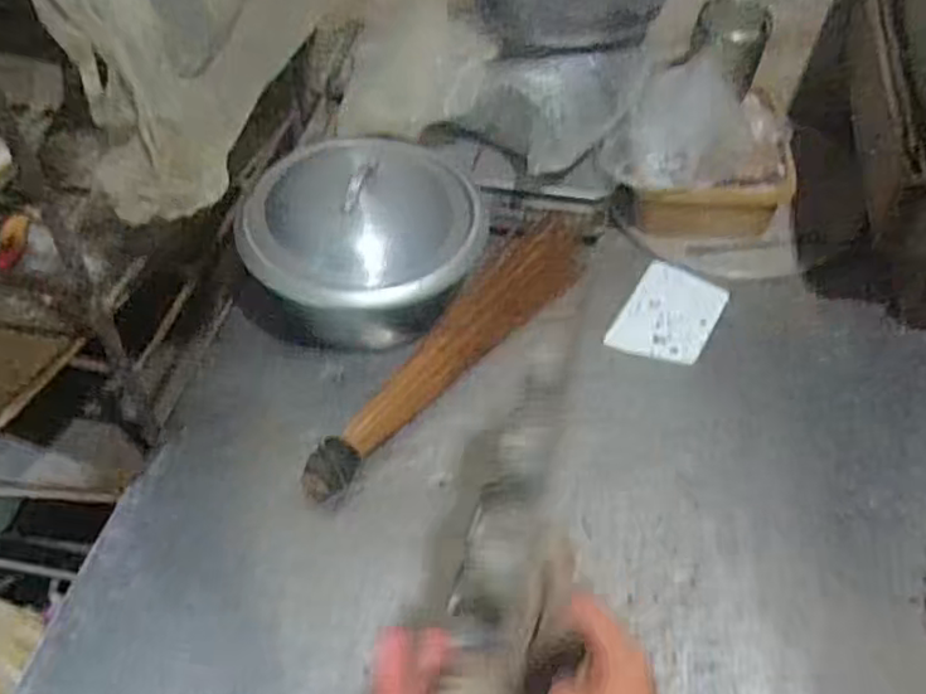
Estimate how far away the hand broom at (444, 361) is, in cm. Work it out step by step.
Edge pixels: (300, 478), (579, 229)
Real size: about 33.2 cm
Size in the image = sqrt((579 - 300)^2 + (478 - 229)^2) = 374 px
Focal length: about 810 px
Depth = focal length * real size / size in the image = 810 * 33.2 / 374 = 71.9 cm
